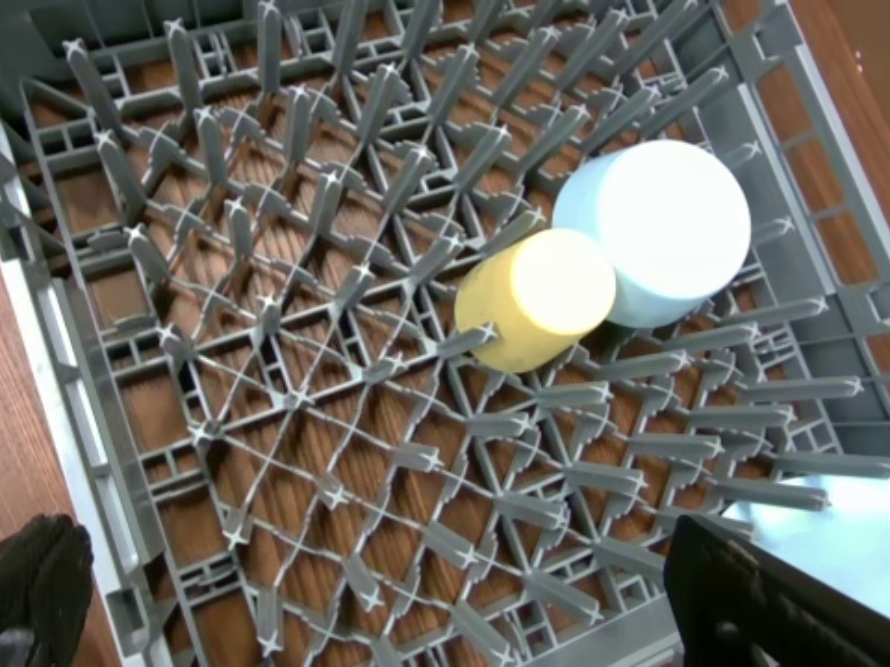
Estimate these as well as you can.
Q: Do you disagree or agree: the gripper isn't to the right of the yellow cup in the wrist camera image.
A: agree
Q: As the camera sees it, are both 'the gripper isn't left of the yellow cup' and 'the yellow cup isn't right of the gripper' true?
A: no
